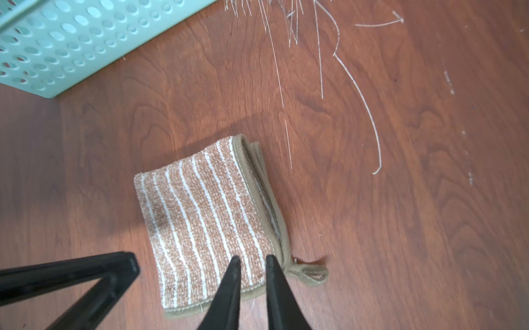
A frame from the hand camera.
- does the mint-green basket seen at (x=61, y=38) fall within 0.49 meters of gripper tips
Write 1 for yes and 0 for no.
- 1
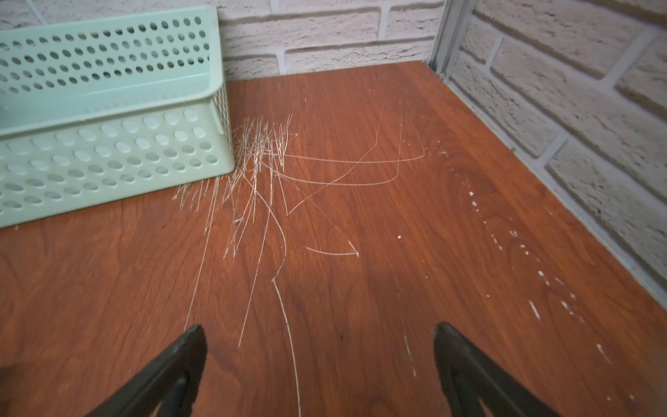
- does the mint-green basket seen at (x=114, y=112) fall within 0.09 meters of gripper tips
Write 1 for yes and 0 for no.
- 0
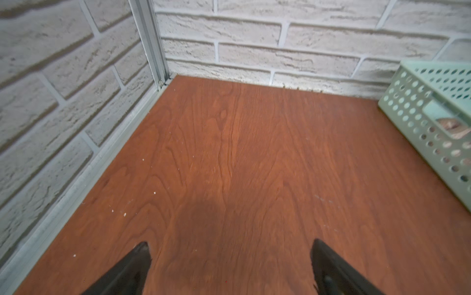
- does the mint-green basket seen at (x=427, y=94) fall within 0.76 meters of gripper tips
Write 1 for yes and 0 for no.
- 1
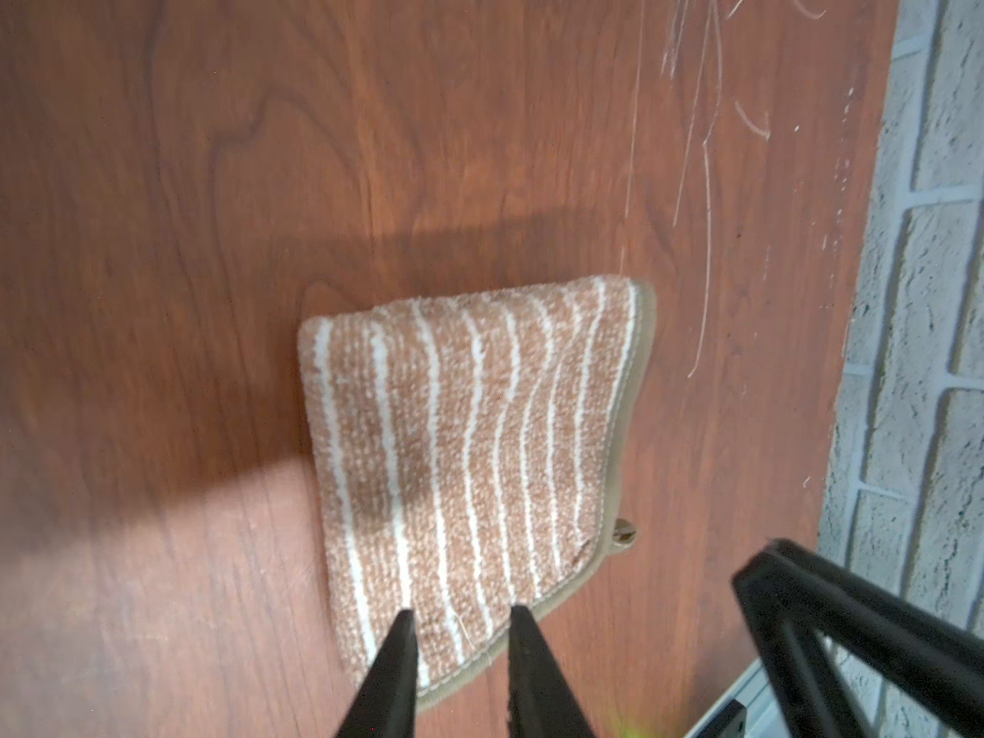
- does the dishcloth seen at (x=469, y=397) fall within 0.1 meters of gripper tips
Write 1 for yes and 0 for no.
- 1
